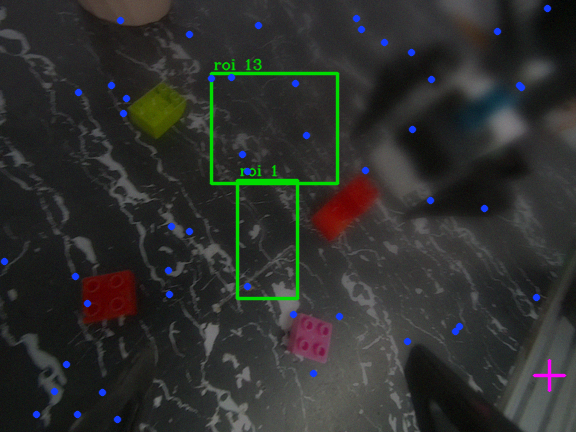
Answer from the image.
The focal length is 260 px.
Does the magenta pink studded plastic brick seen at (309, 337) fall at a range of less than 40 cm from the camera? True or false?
true

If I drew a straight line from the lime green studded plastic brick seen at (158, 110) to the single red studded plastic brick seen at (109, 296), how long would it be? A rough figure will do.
~17 cm

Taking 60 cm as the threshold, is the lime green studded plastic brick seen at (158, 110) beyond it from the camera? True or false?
false

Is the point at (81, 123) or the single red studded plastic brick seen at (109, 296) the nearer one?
the single red studded plastic brick seen at (109, 296)

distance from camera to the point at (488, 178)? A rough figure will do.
~17 cm

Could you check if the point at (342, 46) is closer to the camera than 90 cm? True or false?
true

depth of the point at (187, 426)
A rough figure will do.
~20 cm

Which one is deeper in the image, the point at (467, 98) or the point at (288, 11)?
the point at (288, 11)

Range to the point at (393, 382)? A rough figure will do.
~26 cm

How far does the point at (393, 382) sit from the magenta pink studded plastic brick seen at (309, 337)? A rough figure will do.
~11 cm

